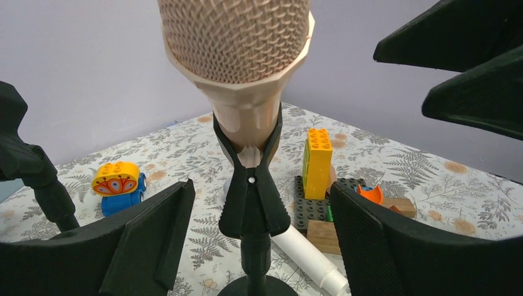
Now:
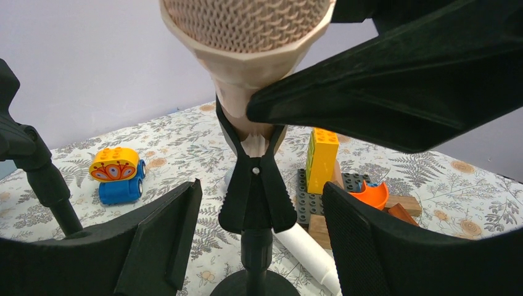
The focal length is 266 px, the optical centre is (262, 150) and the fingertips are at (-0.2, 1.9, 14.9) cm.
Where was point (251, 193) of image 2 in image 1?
[247, 201]
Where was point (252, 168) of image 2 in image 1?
[248, 178]
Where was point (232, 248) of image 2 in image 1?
[233, 255]
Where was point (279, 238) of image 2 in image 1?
[278, 244]
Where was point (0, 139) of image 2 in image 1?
[12, 159]
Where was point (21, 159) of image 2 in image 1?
[29, 177]
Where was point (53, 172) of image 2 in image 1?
[59, 188]
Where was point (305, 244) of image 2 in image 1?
[304, 249]
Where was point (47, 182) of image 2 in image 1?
[53, 198]
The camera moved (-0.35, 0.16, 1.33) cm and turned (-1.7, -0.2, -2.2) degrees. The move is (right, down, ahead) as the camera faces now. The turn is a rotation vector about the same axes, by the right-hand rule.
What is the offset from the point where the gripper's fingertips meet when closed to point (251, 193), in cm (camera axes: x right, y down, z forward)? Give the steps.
Same point in image 1: (247, 201)
Lens distortion: small
Without the rotation = (247, 201) rotated by (1.7, 0.2, 2.2) degrees = (246, 192)
Disparity in x = 246 - 251 = -5 px, too small to triangulate
Depth by eye ~ 12.6 cm
Right of the camera = (x - centre x) * depth / focal length = (251 - 262) * 12.6 / 266 = -0.5 cm
Down from the camera = (y - centre y) * depth / focal length = (193 - 150) * 12.6 / 266 = 2.0 cm
Offset = (right, down, depth) - fingertips = (-0.5, 2.0, 12.6) - (-0.2, 1.9, 14.9) = (-0.3, 0.1, -2.3) cm
Would the fingertips close on that exact spot? maybe
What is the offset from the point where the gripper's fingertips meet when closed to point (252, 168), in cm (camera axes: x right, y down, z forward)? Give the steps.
Same point in image 1: (248, 178)
Lens distortion: small
Without the rotation = (248, 178) rotated by (1.7, 0.2, 2.2) degrees = (248, 170)
Disparity in x = 248 - 252 = -4 px, too small to triangulate
Depth by eye ~ 13.0 cm
Right of the camera = (x - centre x) * depth / focal length = (252 - 262) * 13.0 / 266 = -0.5 cm
Down from the camera = (y - centre y) * depth / focal length = (168 - 150) * 13.0 / 266 = 0.9 cm
Offset = (right, down, depth) - fingertips = (-0.5, 0.9, 13.0) - (-0.2, 1.9, 14.9) = (-0.3, -1.0, -1.9) cm
Would the fingertips close on that exact spot? no
